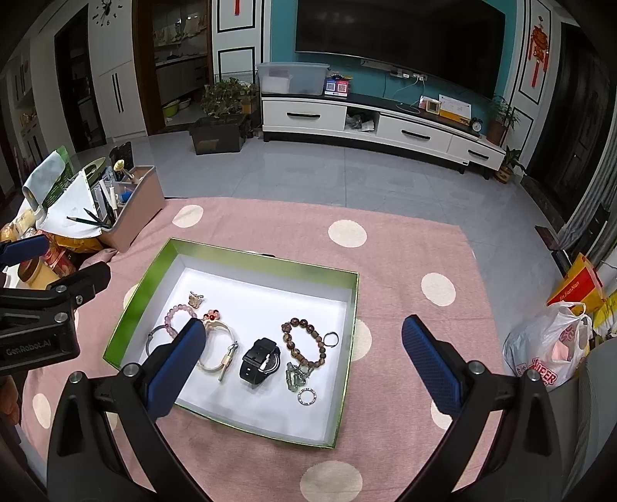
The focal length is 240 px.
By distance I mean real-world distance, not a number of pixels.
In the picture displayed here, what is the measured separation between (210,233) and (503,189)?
94.73 inches

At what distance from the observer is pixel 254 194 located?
126.3 cm

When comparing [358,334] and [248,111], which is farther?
[248,111]

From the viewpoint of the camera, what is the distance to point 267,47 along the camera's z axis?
52.46 inches

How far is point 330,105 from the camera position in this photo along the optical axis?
142.4 centimetres

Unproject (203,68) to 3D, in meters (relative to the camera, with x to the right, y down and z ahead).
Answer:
(-1.579, -2.814, 2.620)

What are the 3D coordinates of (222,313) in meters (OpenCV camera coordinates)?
(-0.119, 0.090, 0.320)

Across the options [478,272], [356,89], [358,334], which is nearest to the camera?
[358,334]

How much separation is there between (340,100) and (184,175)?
1183 millimetres

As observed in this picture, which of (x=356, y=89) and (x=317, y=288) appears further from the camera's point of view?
(x=356, y=89)

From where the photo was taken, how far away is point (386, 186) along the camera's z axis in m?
1.385

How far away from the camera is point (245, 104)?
5.164ft

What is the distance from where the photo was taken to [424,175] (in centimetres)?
153.1

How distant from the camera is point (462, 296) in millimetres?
352

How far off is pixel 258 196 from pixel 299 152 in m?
0.578

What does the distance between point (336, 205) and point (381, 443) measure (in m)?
1.126

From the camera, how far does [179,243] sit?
12.56 inches
